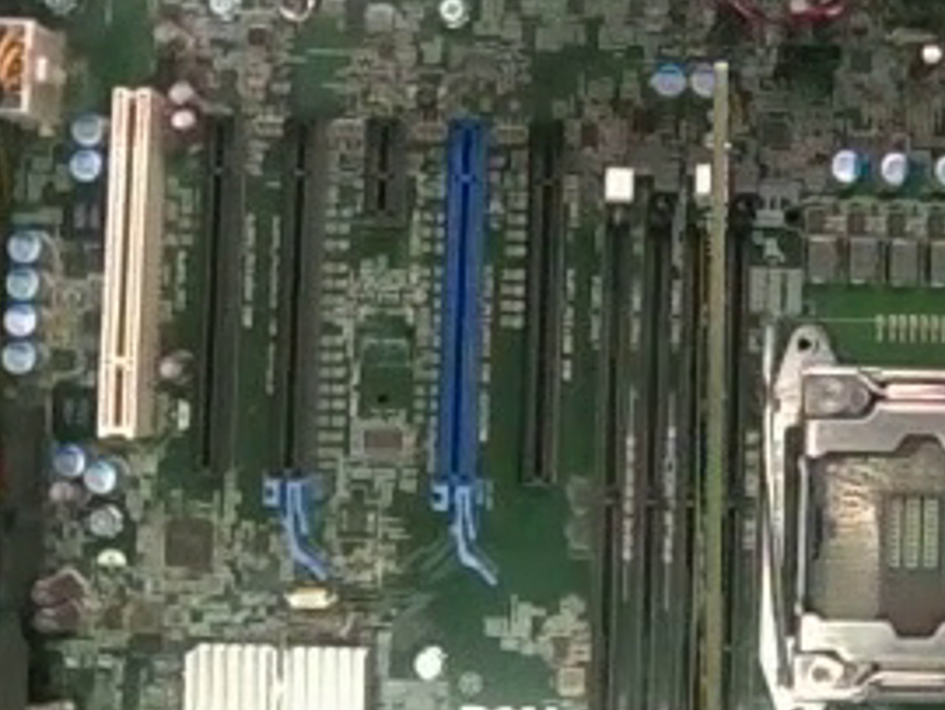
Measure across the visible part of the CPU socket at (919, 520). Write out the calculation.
Real size ≈ 8.3 cm
Edges: (916, 699), (922, 370)
Size in pixels = √((922 - 916)² + (699 - 370)²) = 329 px
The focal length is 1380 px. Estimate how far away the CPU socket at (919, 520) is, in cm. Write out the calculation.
Distance = focal length · real size / size in pixels = 1380 · 8.3 / 329 = 34.8 cm
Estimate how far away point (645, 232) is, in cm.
35.1
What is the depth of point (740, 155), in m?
0.35
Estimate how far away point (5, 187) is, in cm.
34.6
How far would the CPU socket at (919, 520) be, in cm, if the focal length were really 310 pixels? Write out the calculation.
Distance = focal length · real size / size in pixels = 310 · 8.3 / 329 = 7.8 cm
